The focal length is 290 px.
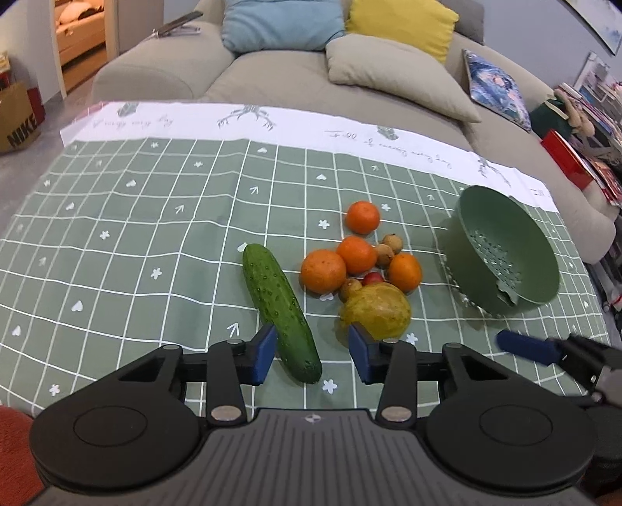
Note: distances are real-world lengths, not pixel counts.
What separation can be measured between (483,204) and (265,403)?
39.7 cm

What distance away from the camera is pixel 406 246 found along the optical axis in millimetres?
369

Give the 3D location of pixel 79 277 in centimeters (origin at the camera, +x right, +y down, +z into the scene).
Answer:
(-26.8, 2.0, 25.2)

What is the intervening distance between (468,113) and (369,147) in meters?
0.41

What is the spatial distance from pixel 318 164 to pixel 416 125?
34.2 centimetres

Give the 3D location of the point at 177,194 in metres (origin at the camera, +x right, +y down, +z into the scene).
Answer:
(-0.180, -0.087, 0.348)

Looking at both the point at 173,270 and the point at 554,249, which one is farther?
the point at 554,249

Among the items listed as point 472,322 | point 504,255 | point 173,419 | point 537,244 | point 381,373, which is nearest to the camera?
point 173,419

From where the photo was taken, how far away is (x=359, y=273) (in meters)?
0.31

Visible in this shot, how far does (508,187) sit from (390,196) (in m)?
0.38

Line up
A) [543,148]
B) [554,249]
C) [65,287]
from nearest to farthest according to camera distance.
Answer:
[65,287], [554,249], [543,148]

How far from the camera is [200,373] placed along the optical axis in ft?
0.30

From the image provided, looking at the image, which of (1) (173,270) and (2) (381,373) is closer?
(2) (381,373)

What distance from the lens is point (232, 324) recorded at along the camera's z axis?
26.7 cm

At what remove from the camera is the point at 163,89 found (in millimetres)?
520

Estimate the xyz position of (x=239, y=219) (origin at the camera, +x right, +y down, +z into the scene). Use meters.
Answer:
(-0.089, -0.049, 0.342)

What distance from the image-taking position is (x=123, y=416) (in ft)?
0.17

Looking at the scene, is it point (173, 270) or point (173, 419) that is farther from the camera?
point (173, 270)

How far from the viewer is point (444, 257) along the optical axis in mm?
372

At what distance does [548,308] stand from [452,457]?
485 millimetres

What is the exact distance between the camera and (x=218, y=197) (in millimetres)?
354

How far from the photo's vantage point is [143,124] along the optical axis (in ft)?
1.44

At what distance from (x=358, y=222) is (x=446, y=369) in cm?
27.7
